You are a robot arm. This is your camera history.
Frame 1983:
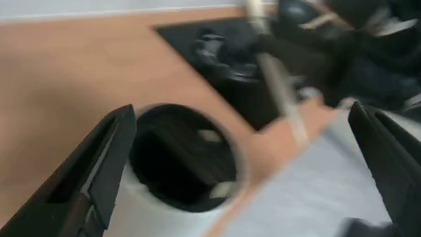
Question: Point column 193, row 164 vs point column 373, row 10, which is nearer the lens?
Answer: Point column 193, row 164 is closest.

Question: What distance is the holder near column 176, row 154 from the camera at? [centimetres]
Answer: 31.3 cm or so.

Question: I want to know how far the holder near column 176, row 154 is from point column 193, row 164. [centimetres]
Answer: I get 2.1 cm.

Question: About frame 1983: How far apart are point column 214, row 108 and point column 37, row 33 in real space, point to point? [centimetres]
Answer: About 36.1 cm.

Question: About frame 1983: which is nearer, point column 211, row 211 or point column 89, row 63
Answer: Pretty sure it's point column 211, row 211.

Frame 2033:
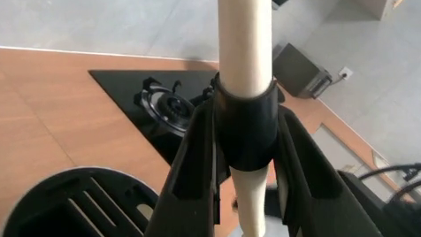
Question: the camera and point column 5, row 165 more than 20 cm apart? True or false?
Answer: true

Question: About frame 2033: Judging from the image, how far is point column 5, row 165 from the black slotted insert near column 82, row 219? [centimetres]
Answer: It's about 23.5 cm.

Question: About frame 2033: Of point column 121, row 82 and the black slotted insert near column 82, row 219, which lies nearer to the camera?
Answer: It's the black slotted insert near column 82, row 219.

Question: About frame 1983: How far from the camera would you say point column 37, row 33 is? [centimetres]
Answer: Maybe 54.7 cm.

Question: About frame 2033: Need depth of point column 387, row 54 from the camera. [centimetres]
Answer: Its depth is about 145.6 cm.

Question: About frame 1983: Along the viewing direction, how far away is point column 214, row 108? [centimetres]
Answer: Looks like 62.4 cm.

